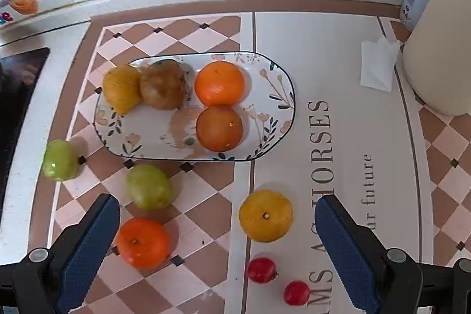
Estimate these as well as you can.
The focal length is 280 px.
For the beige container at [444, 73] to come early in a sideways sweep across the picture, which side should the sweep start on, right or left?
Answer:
right
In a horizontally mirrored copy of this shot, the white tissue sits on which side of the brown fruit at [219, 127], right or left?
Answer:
left
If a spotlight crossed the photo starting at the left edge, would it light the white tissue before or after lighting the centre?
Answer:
after
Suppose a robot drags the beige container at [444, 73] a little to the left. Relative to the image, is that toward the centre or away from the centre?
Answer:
toward the centre
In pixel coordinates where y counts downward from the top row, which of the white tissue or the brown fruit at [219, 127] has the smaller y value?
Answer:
the white tissue
